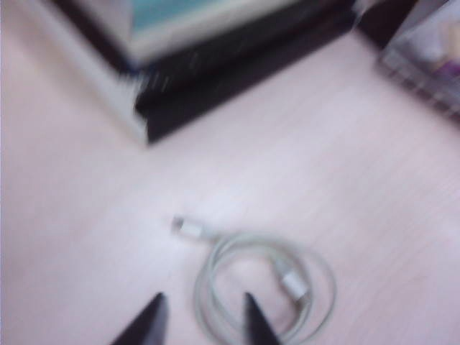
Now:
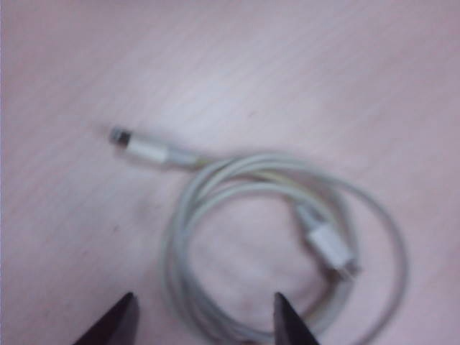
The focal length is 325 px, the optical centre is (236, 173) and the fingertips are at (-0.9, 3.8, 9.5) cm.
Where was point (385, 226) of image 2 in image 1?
[328, 274]
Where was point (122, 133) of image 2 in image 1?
[179, 219]
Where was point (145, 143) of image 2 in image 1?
[191, 224]
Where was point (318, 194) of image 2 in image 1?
[287, 255]
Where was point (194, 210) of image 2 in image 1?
[217, 261]
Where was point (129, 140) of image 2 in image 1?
[182, 223]
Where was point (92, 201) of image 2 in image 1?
[158, 260]
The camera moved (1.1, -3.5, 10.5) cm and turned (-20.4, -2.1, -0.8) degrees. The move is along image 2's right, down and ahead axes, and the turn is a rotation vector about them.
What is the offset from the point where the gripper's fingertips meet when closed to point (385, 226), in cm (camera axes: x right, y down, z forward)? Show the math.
Same point in image 1: (328, 274)
Lens distortion: small
Corrected for the turn = (328, 274) rotated by (20.4, 2.1, 0.8) degrees = (336, 157)
Parallax in y = 157 - 226 = -69 px
Pixels from centre = 157 - 173 = -16 px
Depth = (focal length · move down - pixels from centre · move ahead) / parallax = (325 · (-3.5) - (-16) · 10.5) / (-69) = (-1137.5 - (-168)) / (-69) = -969.5 / (-69) = 14.1 cm
Right of the camera = (x - centre x) · depth / focal length = (385 - 236) · 14.1 / 325 = 6.5 cm
Down from the camera = (y - centre y) · depth / focal length = (226 - 173) · 14.1 / 325 = 2.3 cm
Offset = (right, down, depth) - fingertips = (6.5, 2.3, 14.1) - (-0.9, 3.8, 9.5) = (7.4, -1.5, 4.6) cm
Would closing now pinch that exact spot? no
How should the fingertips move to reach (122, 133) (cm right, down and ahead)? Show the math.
Same point in image 1: (179, 219)
Lens distortion: small
Corrected for the turn = (179, 219) rotated by (20.4, 2.1, 0.8) degrees = (191, 101)
Parallax in x = 191 - 122 = 69 px
Pixels from centre = 191 - 236 = -45 px
Depth = (focal length · move right - pixels from centre · move ahead) / parallax = (325 · 1.1 - (-45) · 10.5) / 69 = (357.5 - (-472.5)) / 69 = 830 / 69 = 12.0 cm
Right of the camera = (x - centre x) · depth / focal length = (122 - 236) · 12.0 / 325 = -4.2 cm
Down from the camera = (y - centre y) · depth / focal length = (133 - 173) · 12.0 / 325 = -1.5 cm
Offset = (right, down, depth) - fingertips = (-4.2, -1.5, 12.0) - (-0.9, 3.8, 9.5) = (-3.3, -5.3, 2.5) cm
Would closing now pinch that exact spot? no
